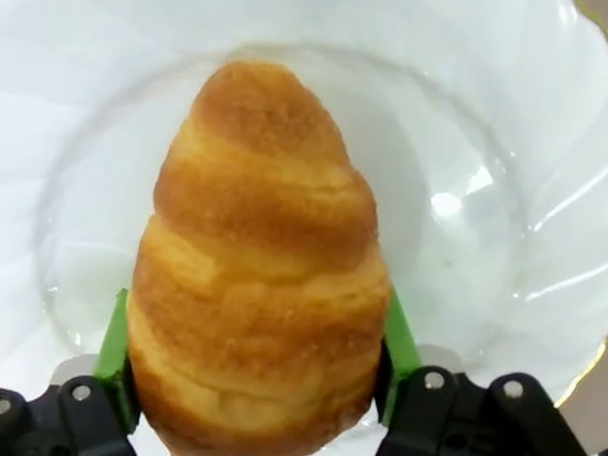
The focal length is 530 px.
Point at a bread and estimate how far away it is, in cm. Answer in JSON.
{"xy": [259, 247], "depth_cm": 9.7}
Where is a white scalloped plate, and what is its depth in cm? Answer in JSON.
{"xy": [525, 142], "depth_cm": 11.7}
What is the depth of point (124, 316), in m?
0.13
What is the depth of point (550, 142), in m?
0.12
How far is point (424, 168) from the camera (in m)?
0.12
